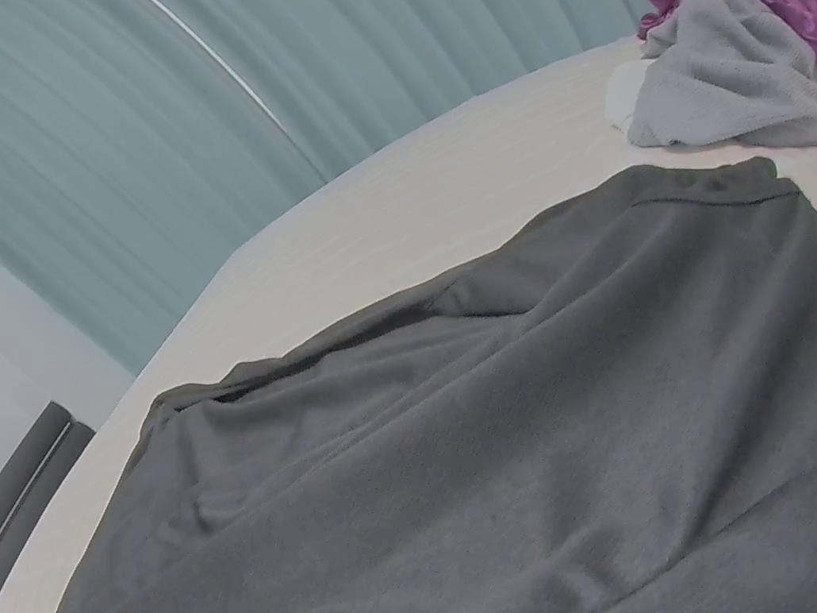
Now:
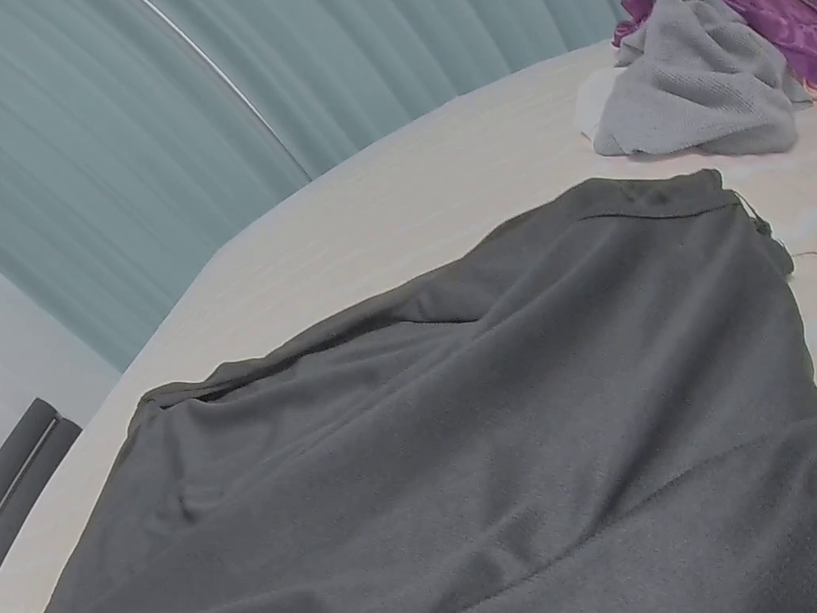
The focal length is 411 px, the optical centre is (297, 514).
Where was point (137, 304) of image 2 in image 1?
[152, 308]
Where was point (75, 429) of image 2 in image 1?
[89, 432]
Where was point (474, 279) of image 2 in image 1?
[517, 270]
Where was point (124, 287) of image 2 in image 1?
[138, 291]
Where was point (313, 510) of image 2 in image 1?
[348, 521]
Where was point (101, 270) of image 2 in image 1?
[115, 274]
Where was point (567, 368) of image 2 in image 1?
[634, 364]
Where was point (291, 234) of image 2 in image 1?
[309, 234]
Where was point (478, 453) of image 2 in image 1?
[539, 458]
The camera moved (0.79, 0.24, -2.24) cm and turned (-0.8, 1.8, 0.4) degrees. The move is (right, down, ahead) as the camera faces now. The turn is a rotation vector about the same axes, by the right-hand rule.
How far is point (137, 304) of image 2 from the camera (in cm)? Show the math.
Match in image 1: (152, 308)
Lens distortion: too large to triangulate
Depth by eye ≈ 192.3 cm
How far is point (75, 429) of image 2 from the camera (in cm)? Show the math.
Match in image 1: (89, 432)
Lens distortion: too large to triangulate
Depth by eye ≈ 215.5 cm
